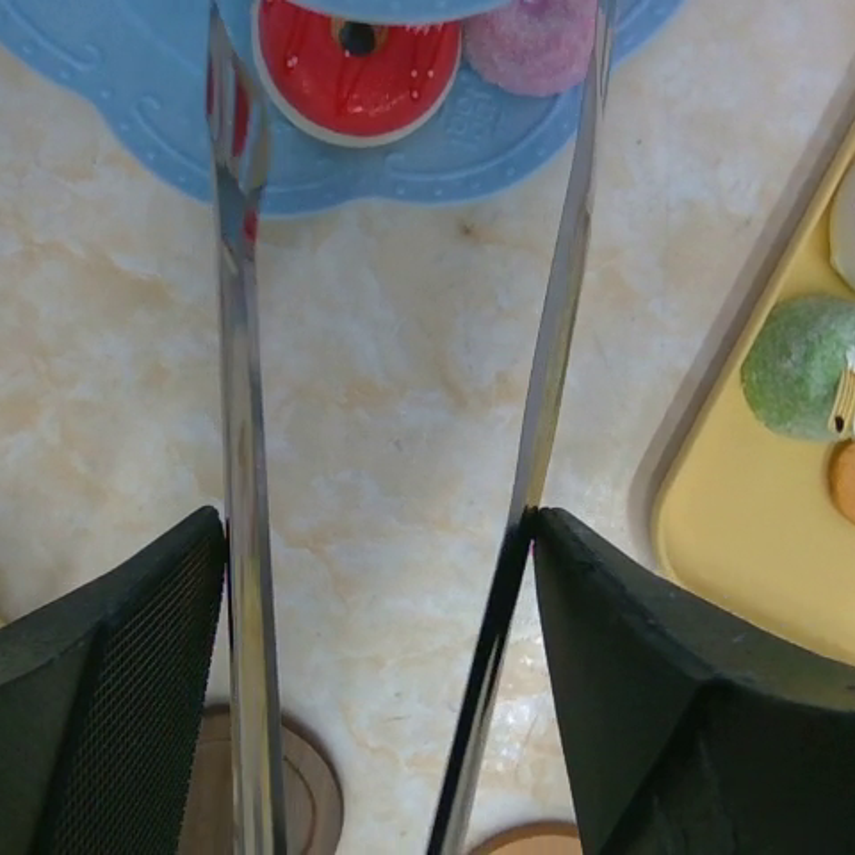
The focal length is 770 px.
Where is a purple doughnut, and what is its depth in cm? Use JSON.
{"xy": [526, 45], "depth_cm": 24.6}
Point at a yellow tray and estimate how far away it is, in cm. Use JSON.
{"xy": [757, 544], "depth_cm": 30.6}
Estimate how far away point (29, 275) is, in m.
0.273
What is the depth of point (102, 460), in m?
0.283
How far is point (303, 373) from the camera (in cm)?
28.5
